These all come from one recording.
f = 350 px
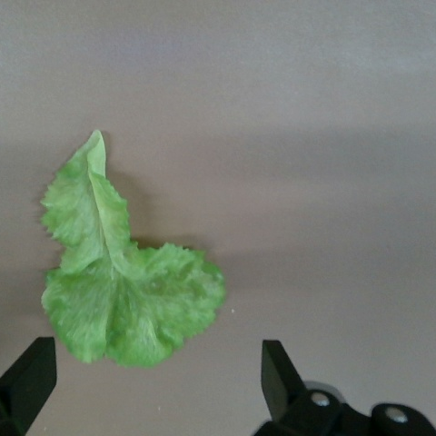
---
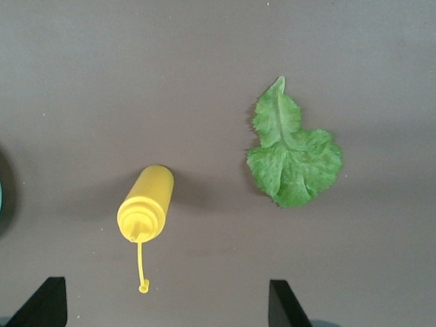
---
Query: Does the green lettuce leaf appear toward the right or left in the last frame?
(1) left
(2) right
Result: 2
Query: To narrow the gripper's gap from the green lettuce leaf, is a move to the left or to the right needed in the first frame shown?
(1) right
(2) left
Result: 2
